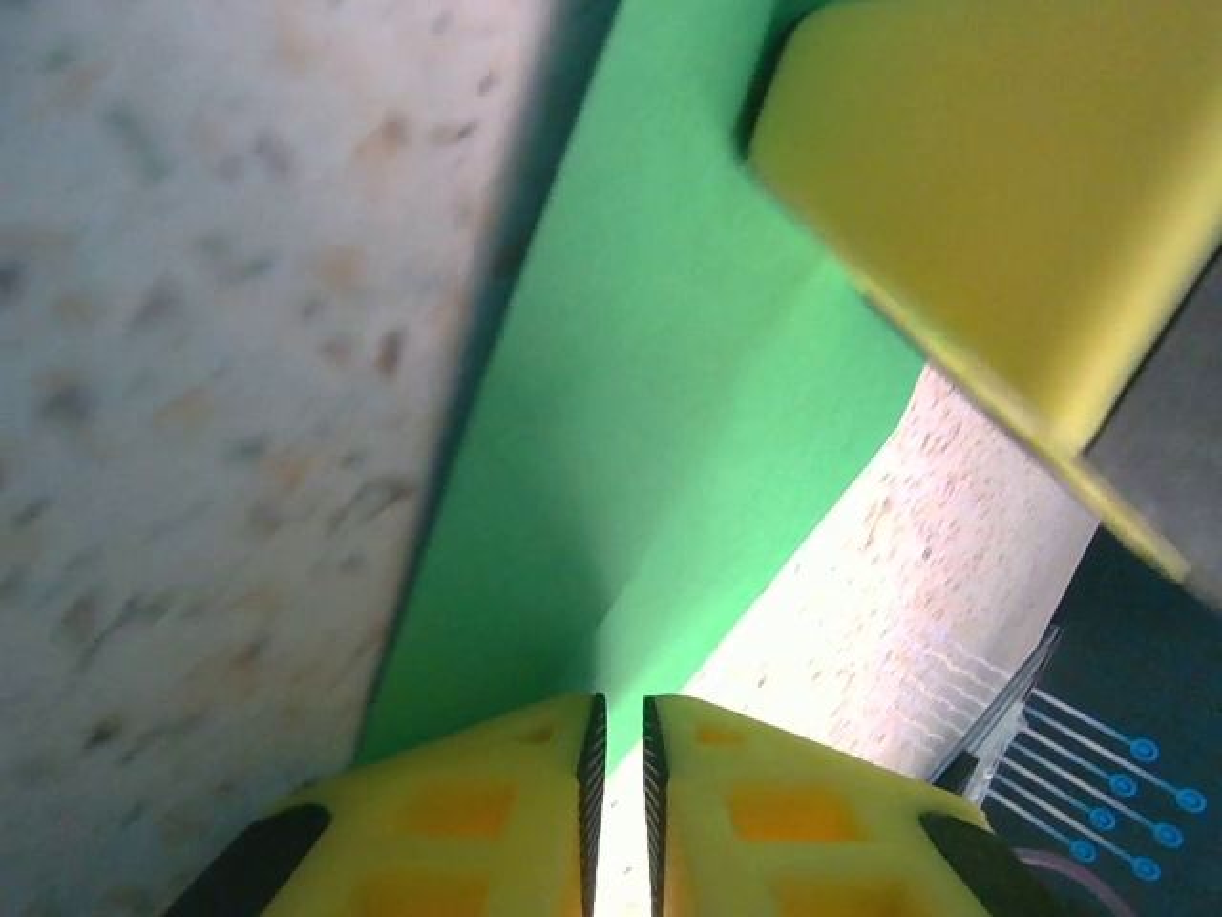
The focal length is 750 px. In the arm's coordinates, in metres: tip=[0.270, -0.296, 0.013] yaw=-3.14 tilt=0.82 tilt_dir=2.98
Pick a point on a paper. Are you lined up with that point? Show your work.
Paper: pixel (650, 423)
Where the gripper would land, going straight down: (589, 704)
Offset right in the picture ≈ 0.010 m
Offset up in the picture ≈ 0.039 m
Picture right, in the arm's axes = (cos(yaw), sin(yaw)) = (cos(-3.14), sin(-3.14)) = (-1.000, -0.002)
Picture up, in the arm's axes = (-sin(yaw), cos(yaw)) = (0.002, -1.000)
Move = offset right × picture right + offset up × picture up = 0.010 × (-1.000, -0.002) + 0.039 × (0.002, -1.000) = (-0.010, -0.039) m
Target = tip + move = (0.270, -0.296) + (-0.010, -0.039) = (0.260, -0.335) m
Length of the move = √((-0.010)² + (-0.039)²) = 0.040 m
Lined up (within 0.02 m)? 0.040 ≥ 0.02, so no
